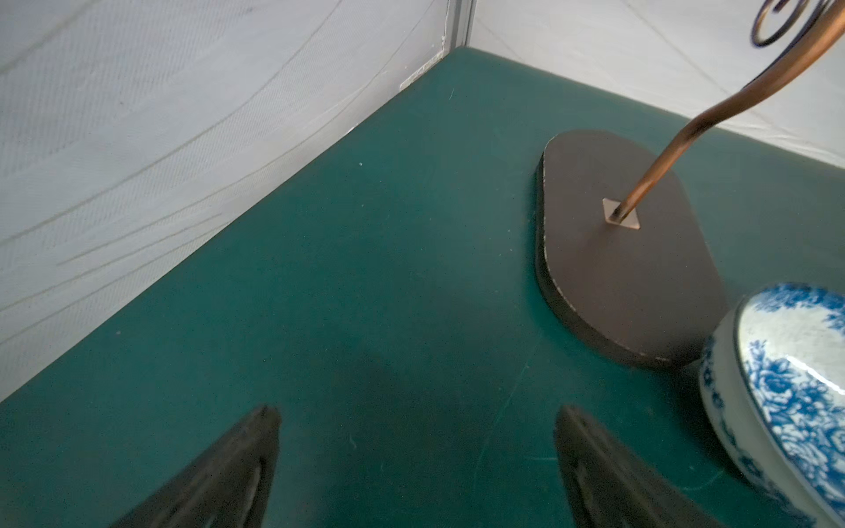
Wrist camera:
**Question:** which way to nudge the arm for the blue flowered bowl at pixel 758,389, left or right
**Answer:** Compared with the jaws, the blue flowered bowl at pixel 758,389 is off to the right.

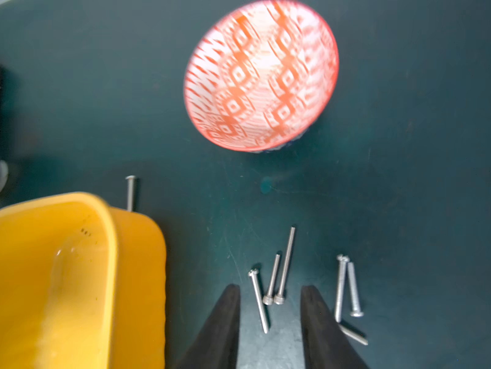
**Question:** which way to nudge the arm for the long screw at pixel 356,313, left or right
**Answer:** Compared with the jaws, the long screw at pixel 356,313 is off to the right.

